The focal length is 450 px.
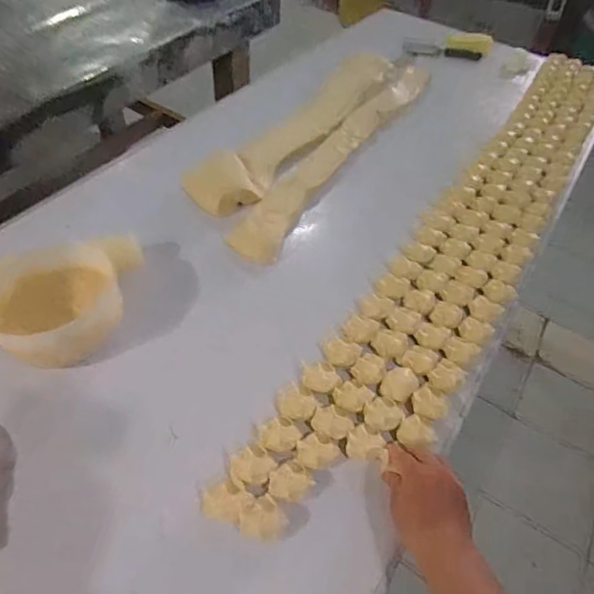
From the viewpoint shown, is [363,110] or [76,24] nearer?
[363,110]

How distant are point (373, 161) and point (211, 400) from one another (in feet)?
2.051

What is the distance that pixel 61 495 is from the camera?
20.77 inches

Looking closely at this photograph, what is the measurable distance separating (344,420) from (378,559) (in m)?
0.161

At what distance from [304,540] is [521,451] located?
1200 mm

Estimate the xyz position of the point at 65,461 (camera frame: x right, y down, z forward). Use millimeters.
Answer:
(-279, 199, 548)

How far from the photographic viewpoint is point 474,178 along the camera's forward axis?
95.9cm

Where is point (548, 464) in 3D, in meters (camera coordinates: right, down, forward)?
(0.773, 0.514, 1.396)

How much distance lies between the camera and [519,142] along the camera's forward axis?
1.065 metres

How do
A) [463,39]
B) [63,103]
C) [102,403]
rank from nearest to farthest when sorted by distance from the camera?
1. [102,403]
2. [63,103]
3. [463,39]

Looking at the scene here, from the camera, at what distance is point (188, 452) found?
57.5 centimetres

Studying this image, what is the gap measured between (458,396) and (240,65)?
4.591 feet

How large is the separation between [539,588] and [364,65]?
61.62 inches

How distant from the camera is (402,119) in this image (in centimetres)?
108.2

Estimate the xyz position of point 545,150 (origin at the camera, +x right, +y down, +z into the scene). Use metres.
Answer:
(0.576, -0.340, 1.054)

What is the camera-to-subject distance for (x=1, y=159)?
113.1 cm

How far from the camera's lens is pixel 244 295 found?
0.729m

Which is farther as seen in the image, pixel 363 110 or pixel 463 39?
pixel 463 39

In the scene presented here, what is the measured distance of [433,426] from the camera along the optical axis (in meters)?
0.629

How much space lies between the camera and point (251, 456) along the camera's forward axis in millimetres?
558

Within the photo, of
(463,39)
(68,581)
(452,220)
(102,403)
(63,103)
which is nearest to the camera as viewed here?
(68,581)

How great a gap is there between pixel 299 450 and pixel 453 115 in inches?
35.76

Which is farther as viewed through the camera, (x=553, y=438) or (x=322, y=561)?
(x=553, y=438)
